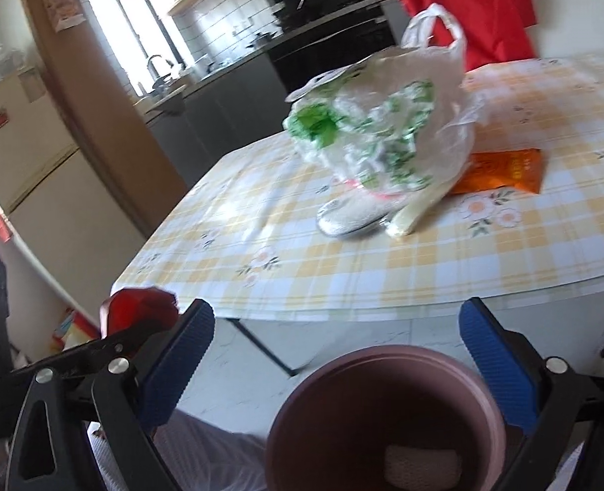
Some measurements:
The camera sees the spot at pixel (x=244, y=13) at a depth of 217.5 cm.
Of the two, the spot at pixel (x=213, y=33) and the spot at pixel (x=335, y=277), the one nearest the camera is the spot at pixel (x=335, y=277).
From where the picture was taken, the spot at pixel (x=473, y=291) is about 21.5 cm away.
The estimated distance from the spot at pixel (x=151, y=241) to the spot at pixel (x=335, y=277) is 57.2 cm.
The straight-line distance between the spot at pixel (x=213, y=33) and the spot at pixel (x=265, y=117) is 118.9 cm.
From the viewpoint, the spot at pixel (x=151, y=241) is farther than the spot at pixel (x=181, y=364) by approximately 61.4 cm.
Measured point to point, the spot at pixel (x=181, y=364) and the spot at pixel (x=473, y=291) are 21.4 cm apart.
